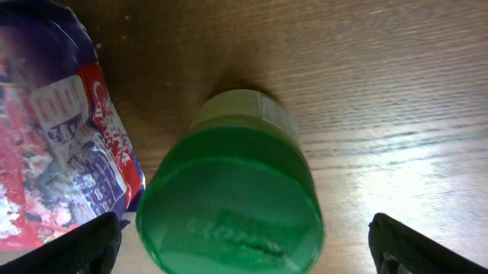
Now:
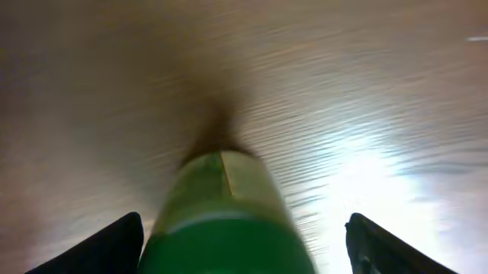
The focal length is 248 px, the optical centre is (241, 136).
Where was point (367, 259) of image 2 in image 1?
on the gripper
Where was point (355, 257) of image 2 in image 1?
on the gripper
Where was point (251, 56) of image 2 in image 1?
out of view
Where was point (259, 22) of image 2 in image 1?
out of view
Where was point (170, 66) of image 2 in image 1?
out of view
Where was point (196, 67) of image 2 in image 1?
out of view
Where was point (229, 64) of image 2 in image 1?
out of view
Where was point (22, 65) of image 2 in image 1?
out of view
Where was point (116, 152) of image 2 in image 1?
[269, 66]
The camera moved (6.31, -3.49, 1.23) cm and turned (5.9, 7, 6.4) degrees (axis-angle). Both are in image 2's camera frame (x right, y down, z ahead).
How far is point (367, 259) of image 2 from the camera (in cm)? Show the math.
In image 1: it moves with the camera, so can't triangulate
Depth by eye ≈ 7.4 cm
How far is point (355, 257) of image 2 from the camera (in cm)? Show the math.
In image 1: it moves with the camera, so can't triangulate
Depth by eye ≈ 8.2 cm
